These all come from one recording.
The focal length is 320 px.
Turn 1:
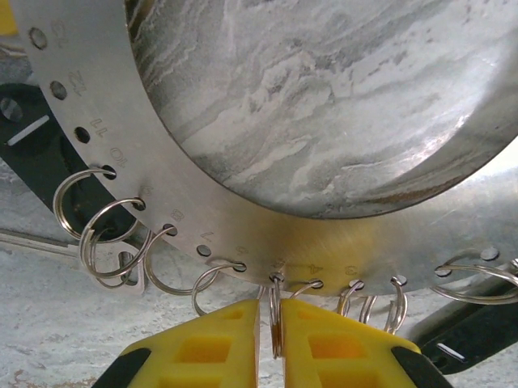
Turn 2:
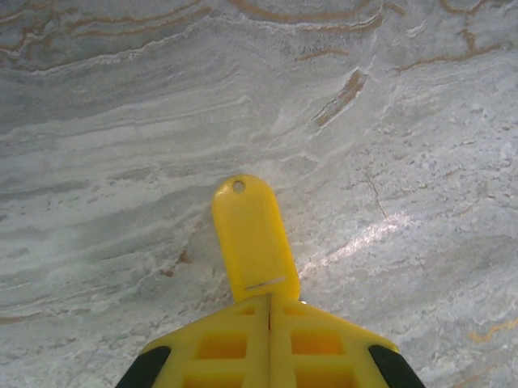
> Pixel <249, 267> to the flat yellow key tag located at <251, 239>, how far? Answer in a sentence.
That's roughly 1.0cm.
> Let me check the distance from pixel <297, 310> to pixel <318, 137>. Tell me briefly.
Around 5.9cm.
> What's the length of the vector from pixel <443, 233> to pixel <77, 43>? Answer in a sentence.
That's roughly 14.4cm.
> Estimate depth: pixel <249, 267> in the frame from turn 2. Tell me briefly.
About 10.7cm from the camera.
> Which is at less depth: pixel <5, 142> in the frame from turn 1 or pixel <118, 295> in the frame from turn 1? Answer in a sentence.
Pixel <5, 142> in the frame from turn 1 is nearer.
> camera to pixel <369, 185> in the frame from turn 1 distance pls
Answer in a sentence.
Pixel <369, 185> in the frame from turn 1 sits about 8.3cm away.
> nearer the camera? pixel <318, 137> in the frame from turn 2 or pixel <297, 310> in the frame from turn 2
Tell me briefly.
Pixel <297, 310> in the frame from turn 2.
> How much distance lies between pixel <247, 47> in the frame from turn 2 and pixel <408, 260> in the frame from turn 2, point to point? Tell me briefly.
Looks like 9.8cm.
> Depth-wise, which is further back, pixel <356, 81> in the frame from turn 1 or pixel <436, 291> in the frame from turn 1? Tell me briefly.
Pixel <436, 291> in the frame from turn 1, I'd say.
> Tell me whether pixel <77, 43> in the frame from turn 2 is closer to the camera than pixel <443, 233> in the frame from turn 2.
yes
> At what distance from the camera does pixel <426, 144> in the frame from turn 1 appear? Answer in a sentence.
Its depth is about 7.6cm.
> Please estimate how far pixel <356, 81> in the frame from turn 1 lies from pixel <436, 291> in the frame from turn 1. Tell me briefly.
~6.6cm
